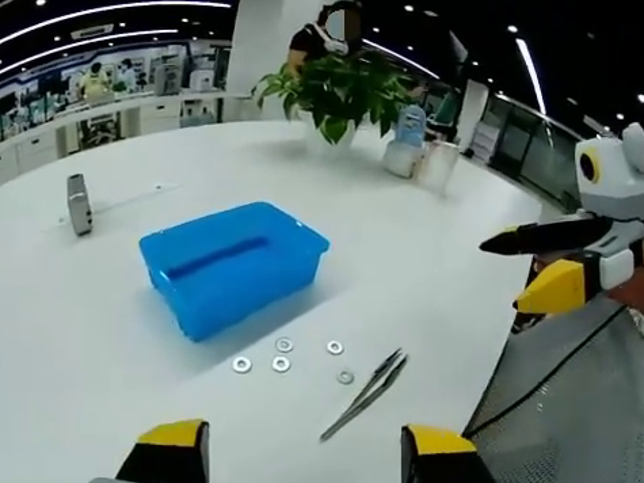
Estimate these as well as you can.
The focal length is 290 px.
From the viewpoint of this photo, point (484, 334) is 30 cm away.
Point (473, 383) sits 24 cm from the camera.
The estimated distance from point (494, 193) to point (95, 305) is 117 cm.
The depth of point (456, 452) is 7 cm.
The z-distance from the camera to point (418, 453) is 7 cm.
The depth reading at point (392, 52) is 408 cm.
